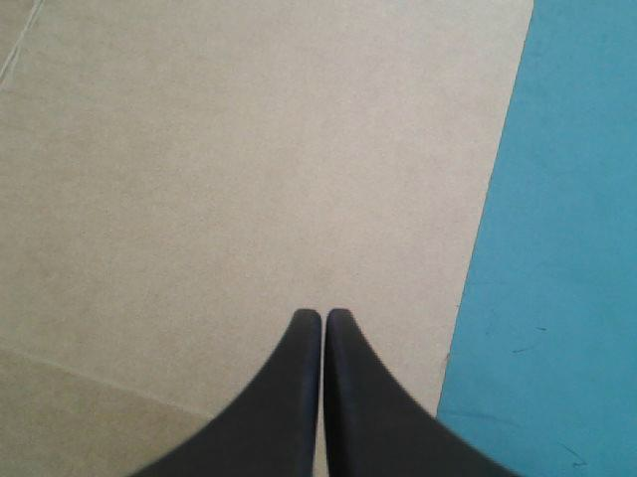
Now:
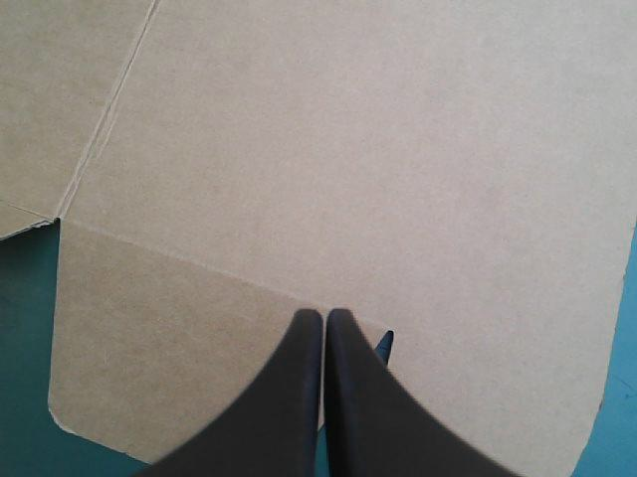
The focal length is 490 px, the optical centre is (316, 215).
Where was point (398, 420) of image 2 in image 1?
on the gripper
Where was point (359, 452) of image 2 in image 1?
on the gripper
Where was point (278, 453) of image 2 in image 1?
on the gripper
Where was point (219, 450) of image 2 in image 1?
on the gripper
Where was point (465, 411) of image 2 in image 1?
out of view
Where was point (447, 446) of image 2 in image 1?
on the gripper
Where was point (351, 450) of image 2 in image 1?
on the gripper
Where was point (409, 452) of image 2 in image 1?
on the gripper
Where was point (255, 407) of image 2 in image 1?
on the gripper
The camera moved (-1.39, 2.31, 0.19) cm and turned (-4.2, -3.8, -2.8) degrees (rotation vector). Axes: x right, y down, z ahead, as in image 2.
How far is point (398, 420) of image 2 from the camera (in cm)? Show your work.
Same point in image 1: it moves with the camera, so can't triangulate
Estimated depth ≈ 7.4 cm
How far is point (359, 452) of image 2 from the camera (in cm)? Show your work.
Same point in image 1: it moves with the camera, so can't triangulate
Estimated depth ≈ 6.4 cm
